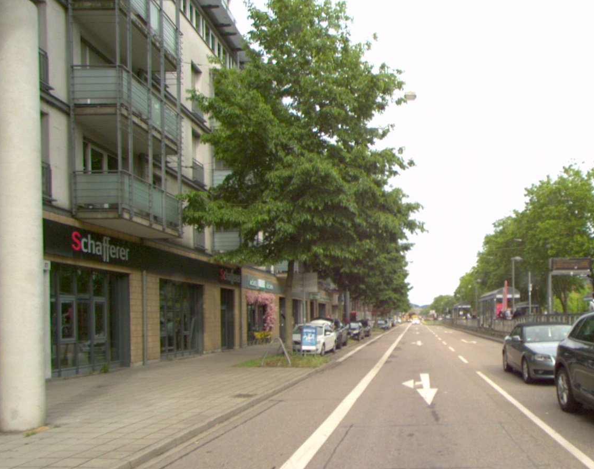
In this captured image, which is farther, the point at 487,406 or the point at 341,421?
the point at 487,406

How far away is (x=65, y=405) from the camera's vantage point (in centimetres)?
1025

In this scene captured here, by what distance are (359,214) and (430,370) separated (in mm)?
5836

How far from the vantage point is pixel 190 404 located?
31.9 ft

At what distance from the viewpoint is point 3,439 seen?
696 centimetres

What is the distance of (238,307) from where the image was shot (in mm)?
24985

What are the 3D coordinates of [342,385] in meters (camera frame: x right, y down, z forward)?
(1.22, 3.92, 12.16)

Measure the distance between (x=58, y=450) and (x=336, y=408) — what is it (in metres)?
4.37

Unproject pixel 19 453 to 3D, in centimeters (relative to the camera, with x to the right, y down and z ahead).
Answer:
(-333, 276, 654)

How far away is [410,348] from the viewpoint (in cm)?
2471

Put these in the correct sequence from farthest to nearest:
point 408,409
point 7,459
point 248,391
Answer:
point 248,391 → point 408,409 → point 7,459

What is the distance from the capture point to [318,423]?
7677mm

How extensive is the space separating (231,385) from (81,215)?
6.03 metres

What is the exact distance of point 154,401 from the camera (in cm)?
1025

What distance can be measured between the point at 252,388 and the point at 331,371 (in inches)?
188

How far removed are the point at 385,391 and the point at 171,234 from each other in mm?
8956

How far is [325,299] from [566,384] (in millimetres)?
41031

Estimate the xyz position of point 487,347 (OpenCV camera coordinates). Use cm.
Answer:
(1094, 630, 2532)

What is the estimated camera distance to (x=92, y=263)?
48.4 ft

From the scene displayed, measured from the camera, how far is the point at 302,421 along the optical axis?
7851 millimetres

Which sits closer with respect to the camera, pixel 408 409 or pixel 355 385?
pixel 408 409

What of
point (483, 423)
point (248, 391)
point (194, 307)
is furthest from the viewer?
point (194, 307)

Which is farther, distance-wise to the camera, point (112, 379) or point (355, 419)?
point (112, 379)
